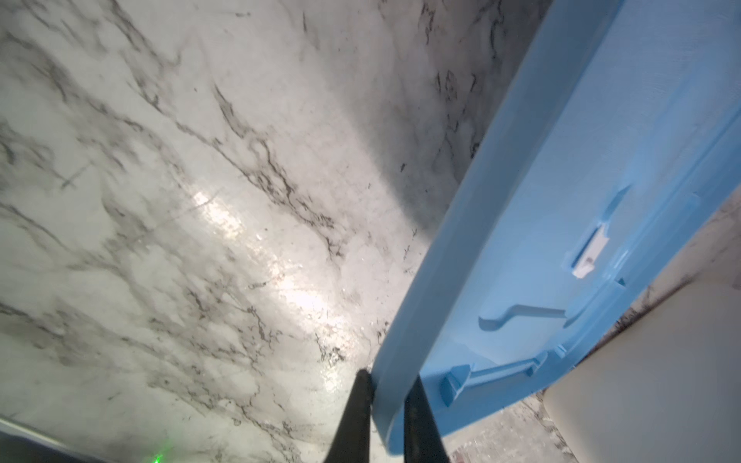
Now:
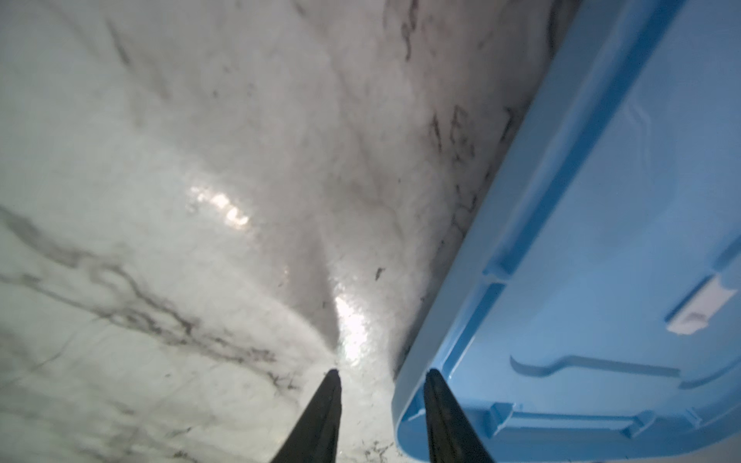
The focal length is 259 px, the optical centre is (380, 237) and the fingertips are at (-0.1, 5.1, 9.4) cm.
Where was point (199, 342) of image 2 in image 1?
[292, 204]
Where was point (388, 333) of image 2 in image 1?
[404, 216]
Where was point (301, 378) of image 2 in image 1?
[346, 247]
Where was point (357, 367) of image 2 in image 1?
[382, 243]
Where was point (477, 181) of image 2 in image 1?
[458, 114]
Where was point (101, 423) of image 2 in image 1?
[211, 267]
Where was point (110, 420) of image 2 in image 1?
[218, 265]
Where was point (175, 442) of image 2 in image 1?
[252, 296]
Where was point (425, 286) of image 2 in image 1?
[428, 181]
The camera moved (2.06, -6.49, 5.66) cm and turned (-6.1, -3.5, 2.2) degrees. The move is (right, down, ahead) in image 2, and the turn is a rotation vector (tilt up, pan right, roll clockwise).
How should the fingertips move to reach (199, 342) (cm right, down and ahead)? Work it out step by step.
In image 1: (292, 204)
Lens distortion: small
Corrected for the turn = (292, 204) rotated by (6.1, 3.5, -2.2) degrees = (306, 180)
Disparity in y = 180 - 342 = -162 px
Pixels from centre = 180 - 237 = -57 px
Depth = (focal length * move down - pixels from centre * move ahead) / disparity = (259 * (-6.49) - (-57) * 5.66) / (-162) = (-1680.91 - (-322.62)) / (-162) = -1358.29 / (-162) = 8.4 cm
Right of the camera: about -5.9 cm
Down from the camera: about 3.2 cm
Offset = (right, down, depth) - fingertips = (-5.9, 3.2, 8.4) - (-0.1, 5.1, 9.4) = (-5.8, -1.9, -1.0) cm
Would the fingertips close on that exact spot? no
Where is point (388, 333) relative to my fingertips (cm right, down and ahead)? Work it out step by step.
In image 1: (404, 216)
Lens distortion: small
Corrected for the turn = (404, 216) rotated by (6.1, 3.5, -2.2) degrees = (419, 186)
Disparity in y = 186 - 333 = -147 px
Pixels from centre = 186 - 237 = -51 px
Depth = (focal length * move down - pixels from centre * move ahead) / disparity = (259 * (-6.49) - (-51) * 5.66) / (-147) = (-1680.91 - (-288.66)) / (-147) = -1392.25 / (-147) = 9.5 cm
Right of the camera: about 0.3 cm
Down from the camera: about 3.3 cm
Offset = (right, down, depth) - fingertips = (0.3, 3.3, 9.5) - (-0.1, 5.1, 9.4) = (0.4, -1.8, 0.1) cm
Would the fingertips close on that exact spot? maybe
